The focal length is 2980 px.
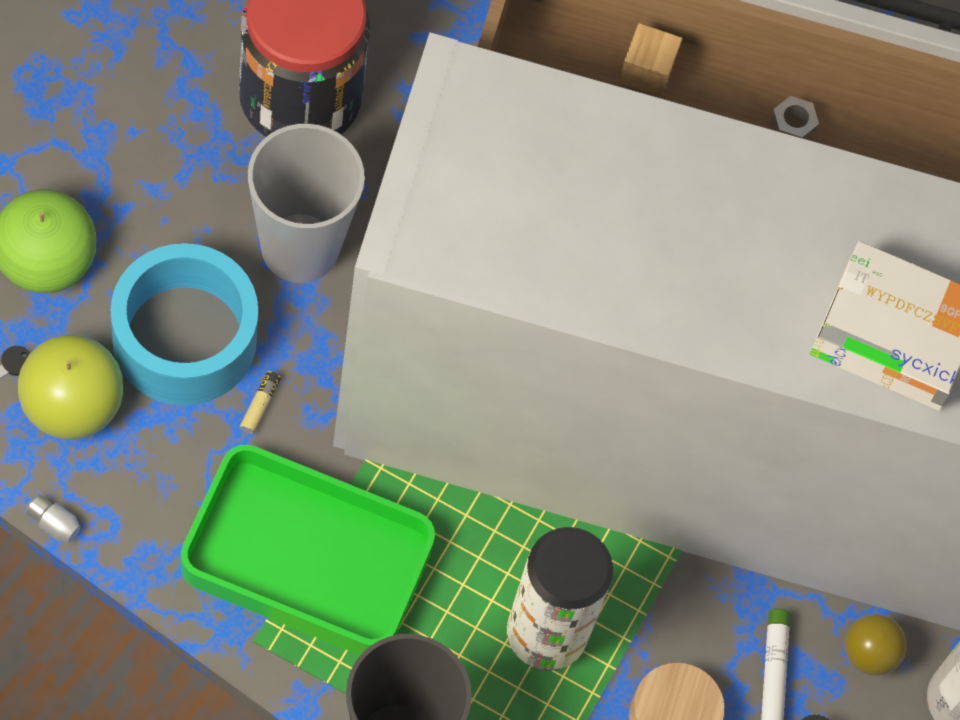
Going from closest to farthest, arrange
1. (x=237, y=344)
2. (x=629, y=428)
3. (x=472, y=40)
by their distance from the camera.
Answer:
1. (x=629, y=428)
2. (x=237, y=344)
3. (x=472, y=40)

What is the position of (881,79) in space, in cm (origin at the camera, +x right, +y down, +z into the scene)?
(25.2, -17.6, 187.0)

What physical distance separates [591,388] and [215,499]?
30.3 cm

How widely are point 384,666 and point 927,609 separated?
36.7cm

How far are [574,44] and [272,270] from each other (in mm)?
278

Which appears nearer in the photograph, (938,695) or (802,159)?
(802,159)

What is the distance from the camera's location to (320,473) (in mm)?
1937

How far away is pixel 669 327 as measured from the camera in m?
1.720

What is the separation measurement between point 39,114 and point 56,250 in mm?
144

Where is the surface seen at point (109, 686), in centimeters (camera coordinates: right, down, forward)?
(-35.2, 31.0, 282.6)

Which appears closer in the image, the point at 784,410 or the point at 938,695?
the point at 784,410

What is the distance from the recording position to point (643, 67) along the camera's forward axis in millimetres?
1851

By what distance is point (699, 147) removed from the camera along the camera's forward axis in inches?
69.61

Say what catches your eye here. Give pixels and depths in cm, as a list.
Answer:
- can (559,598): 180.4 cm
- block (650,60): 185.3 cm

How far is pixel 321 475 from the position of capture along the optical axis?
1937mm

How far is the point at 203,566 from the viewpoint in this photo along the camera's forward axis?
1.930 m

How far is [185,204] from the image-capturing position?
2035 millimetres

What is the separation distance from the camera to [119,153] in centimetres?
204.6
